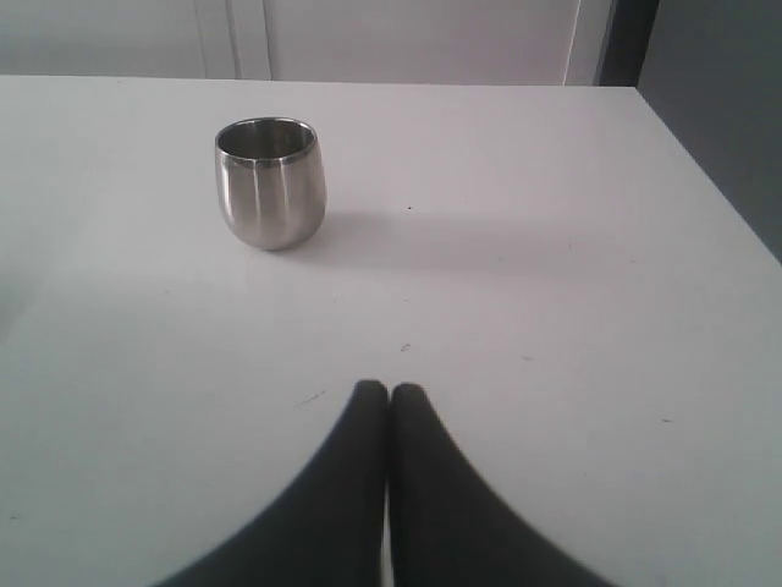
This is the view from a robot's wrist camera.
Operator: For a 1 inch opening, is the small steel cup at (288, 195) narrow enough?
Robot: no
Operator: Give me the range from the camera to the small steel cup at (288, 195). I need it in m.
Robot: 0.403 metres
